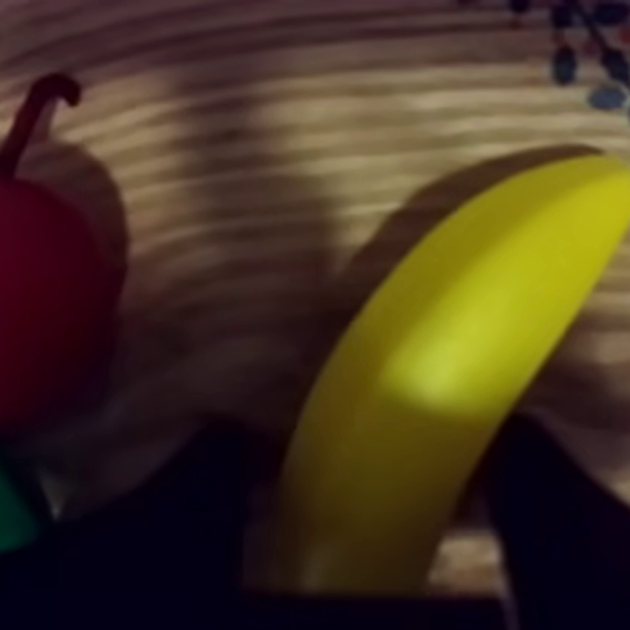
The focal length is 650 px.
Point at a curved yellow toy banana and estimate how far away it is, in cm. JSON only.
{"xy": [453, 335], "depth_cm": 9.7}
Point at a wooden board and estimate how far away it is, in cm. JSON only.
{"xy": [292, 126], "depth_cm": 11.7}
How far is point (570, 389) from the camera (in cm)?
13.4
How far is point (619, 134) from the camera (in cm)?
11.7
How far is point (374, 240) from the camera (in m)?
0.12
